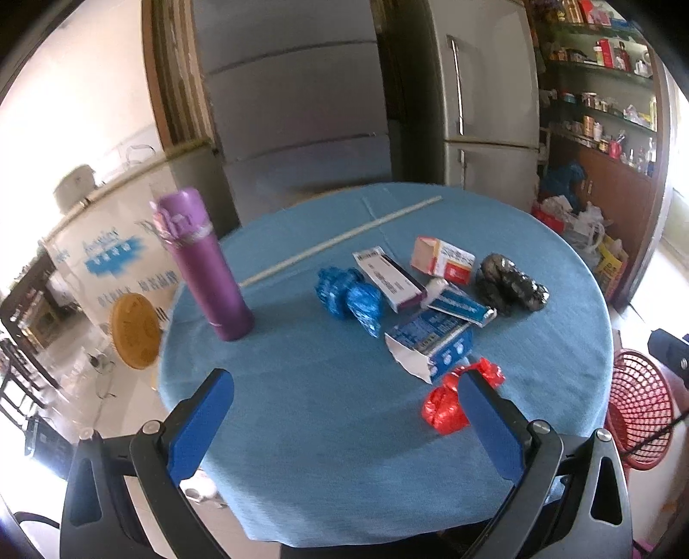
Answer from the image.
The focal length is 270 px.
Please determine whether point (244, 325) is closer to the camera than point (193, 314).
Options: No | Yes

Yes

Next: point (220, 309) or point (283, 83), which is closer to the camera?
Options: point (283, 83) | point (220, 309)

point (220, 309)

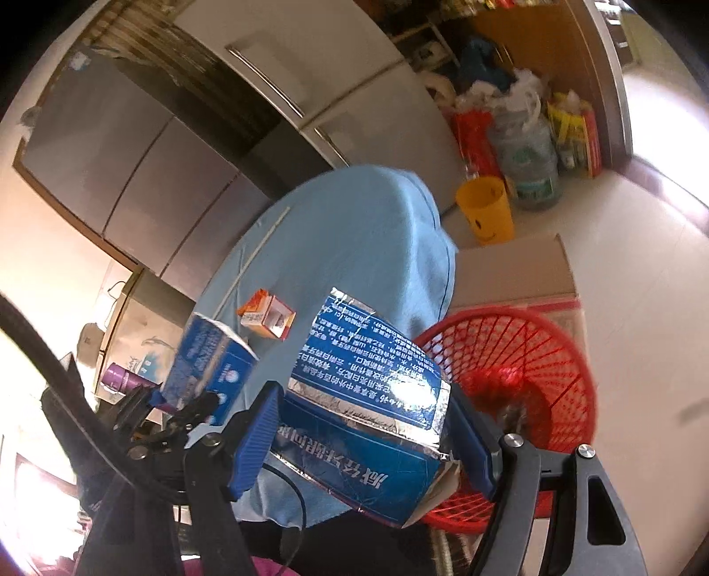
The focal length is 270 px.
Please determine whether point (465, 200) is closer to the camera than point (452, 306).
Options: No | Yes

No

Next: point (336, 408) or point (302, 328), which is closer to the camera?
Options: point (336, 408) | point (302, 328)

point (336, 408)

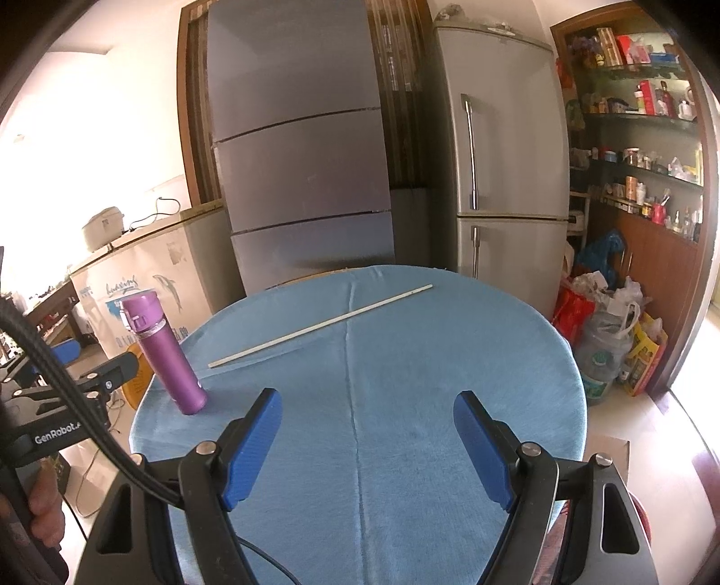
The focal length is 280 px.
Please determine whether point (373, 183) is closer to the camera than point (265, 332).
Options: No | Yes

No

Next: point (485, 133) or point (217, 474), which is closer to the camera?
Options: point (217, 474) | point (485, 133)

point (217, 474)

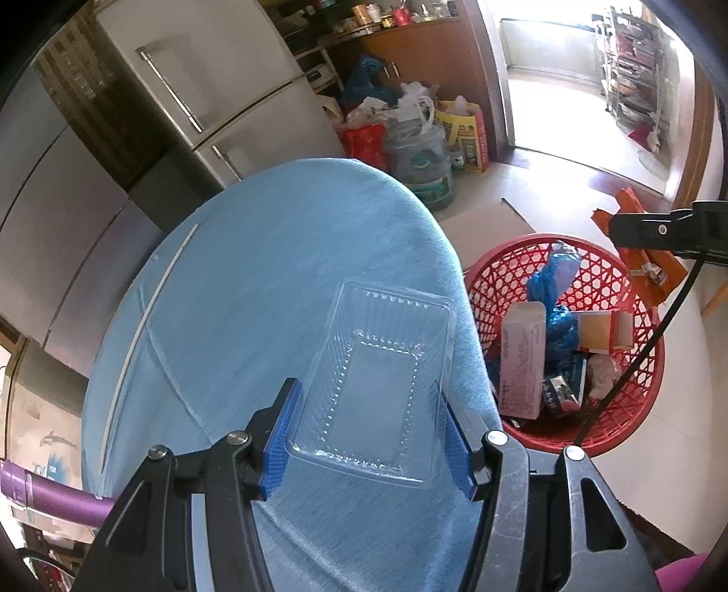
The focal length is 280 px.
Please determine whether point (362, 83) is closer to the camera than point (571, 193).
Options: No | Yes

No

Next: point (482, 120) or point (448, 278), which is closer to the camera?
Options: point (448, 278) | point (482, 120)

point (448, 278)

